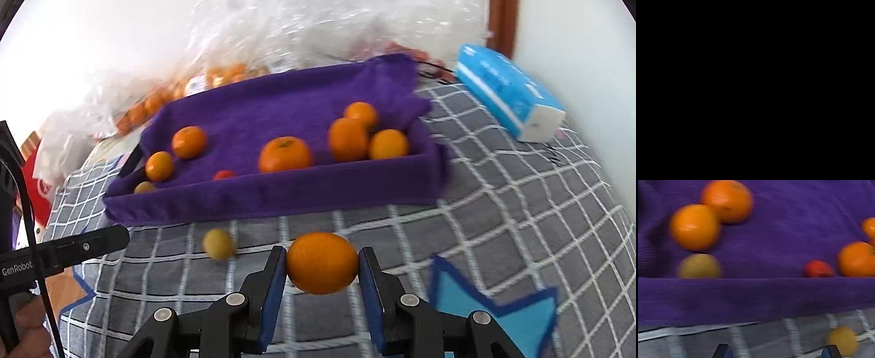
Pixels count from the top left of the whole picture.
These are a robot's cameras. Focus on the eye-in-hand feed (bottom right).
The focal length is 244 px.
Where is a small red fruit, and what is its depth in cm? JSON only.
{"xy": [819, 269], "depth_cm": 19.4}
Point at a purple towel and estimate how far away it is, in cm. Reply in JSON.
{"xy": [782, 299], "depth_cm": 16.0}
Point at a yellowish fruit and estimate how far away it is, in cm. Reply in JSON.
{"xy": [700, 266], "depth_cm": 14.0}
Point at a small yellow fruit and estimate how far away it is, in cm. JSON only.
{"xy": [843, 339], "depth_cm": 18.0}
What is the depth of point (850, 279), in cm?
18.5
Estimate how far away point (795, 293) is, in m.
0.161
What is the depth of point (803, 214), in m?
0.260
